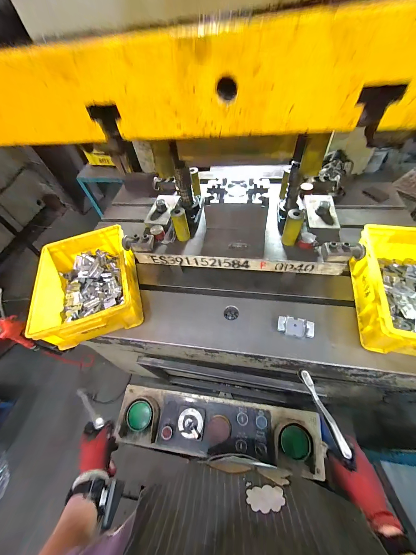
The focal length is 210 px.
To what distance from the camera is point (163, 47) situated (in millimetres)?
206

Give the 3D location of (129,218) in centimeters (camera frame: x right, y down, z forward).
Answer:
(-41.2, -30.9, 112.7)

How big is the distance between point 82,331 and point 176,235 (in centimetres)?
37.4

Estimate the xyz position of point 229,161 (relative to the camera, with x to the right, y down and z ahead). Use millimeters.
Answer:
(46, -252, 466)

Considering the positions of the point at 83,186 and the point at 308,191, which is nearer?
the point at 308,191

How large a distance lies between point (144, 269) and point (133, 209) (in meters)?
0.521

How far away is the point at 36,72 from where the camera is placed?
23.7 cm

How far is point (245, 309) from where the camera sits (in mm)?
646

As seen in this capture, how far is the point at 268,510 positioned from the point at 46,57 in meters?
0.549

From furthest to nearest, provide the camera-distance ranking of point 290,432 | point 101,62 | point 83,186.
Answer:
point 83,186 > point 290,432 > point 101,62

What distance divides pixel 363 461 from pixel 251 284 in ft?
1.548

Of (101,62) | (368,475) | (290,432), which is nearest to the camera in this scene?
(101,62)

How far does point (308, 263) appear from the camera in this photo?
577mm

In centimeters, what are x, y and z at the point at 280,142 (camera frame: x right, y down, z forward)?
(14.2, -26.3, 41.9)

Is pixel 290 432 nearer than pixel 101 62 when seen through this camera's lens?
No

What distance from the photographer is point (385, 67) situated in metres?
0.195

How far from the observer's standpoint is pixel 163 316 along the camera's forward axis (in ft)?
2.160

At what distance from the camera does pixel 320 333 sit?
0.588 m

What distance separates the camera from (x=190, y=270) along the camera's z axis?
72.9cm

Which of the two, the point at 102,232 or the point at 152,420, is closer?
the point at 152,420

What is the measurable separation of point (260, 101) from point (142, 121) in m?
0.140

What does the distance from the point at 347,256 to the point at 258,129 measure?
428 millimetres

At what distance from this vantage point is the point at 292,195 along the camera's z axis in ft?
1.971
